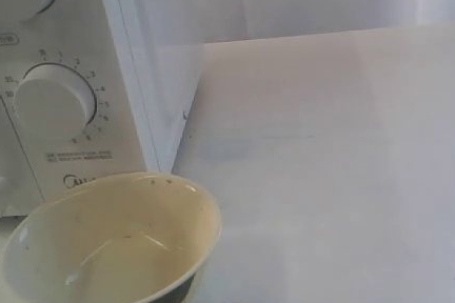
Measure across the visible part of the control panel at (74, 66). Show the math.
Real span ≈ 7.6 cm
Edges: (0, 91), (116, 53)
Span in the image = √((116 - 0)² + (91 - 53)²) = 122 px
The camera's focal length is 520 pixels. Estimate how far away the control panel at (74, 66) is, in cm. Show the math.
Depth = focal length × real span / span in the image = 520 × 7.6 / 122 = 32.4 cm
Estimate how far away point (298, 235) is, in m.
0.37
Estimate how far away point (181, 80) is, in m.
0.49
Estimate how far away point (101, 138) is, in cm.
34.0
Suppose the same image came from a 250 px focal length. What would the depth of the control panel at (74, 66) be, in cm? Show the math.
Depth = focal length × real span / span in the image = 250 × 7.6 / 122 = 15.6 cm
